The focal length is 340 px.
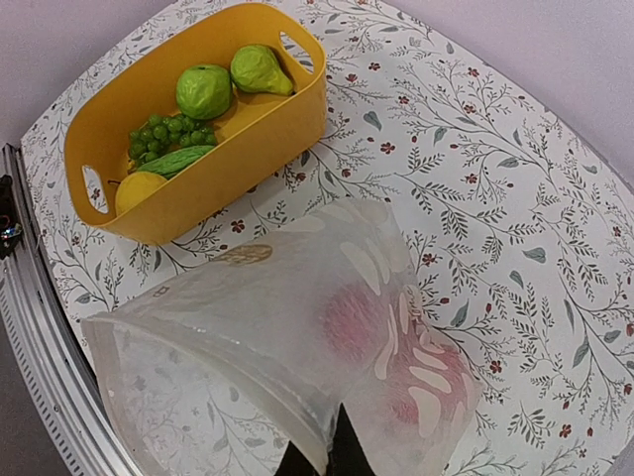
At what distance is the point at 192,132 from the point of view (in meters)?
0.40

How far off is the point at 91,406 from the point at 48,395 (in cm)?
9.8

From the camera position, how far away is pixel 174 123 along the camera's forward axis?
387mm

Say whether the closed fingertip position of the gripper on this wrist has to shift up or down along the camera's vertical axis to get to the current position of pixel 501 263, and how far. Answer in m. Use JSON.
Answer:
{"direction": "up", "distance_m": 0.022}

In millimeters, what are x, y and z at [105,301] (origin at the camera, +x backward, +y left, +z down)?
(-379, 280, 87)

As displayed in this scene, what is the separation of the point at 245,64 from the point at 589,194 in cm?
47.6

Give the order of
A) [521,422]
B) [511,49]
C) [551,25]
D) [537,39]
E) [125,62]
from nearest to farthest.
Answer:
[521,422], [551,25], [537,39], [511,49], [125,62]

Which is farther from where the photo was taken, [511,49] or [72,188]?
[511,49]

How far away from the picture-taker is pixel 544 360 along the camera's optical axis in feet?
0.96

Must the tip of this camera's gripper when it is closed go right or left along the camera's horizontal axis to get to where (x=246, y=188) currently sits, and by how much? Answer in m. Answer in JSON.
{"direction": "left", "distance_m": 0.083}

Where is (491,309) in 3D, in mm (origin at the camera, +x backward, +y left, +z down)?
(-319, -184, 78)

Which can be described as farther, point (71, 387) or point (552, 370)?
point (71, 387)

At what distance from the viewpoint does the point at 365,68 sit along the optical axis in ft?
1.43

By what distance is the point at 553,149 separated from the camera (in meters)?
0.36

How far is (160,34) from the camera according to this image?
0.54 metres

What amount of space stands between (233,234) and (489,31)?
0.45 meters

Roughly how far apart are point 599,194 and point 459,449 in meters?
0.36

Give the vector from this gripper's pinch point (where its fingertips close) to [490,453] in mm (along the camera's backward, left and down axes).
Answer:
(-178, -180, 176)

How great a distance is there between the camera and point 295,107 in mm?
304

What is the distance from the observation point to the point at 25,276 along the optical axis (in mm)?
412

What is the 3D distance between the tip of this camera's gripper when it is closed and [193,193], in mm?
272

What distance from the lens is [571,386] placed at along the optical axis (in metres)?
0.28

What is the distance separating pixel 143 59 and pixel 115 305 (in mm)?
317

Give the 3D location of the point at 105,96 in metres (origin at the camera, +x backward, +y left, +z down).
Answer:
(-0.350, 0.274, -0.179)

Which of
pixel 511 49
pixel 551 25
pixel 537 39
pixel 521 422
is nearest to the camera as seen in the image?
pixel 521 422

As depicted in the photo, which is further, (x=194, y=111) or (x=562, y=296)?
(x=194, y=111)

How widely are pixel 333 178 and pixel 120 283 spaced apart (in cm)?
30.2
